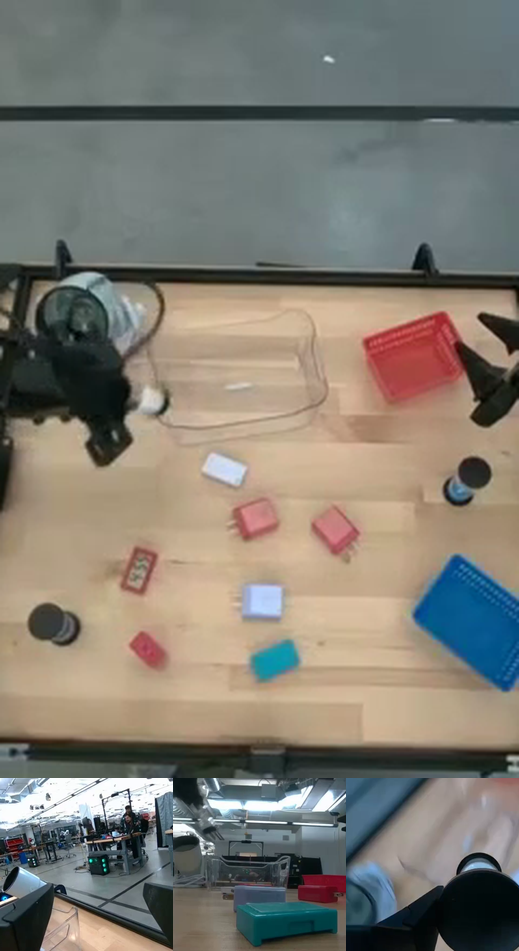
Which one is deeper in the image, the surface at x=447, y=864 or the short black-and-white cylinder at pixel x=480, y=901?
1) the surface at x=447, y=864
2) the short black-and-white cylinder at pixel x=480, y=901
1
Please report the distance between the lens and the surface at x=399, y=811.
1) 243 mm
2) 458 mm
2
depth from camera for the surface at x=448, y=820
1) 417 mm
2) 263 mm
1
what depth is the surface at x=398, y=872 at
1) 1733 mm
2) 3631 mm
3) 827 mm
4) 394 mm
4
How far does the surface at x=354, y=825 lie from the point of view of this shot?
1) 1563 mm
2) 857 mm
1
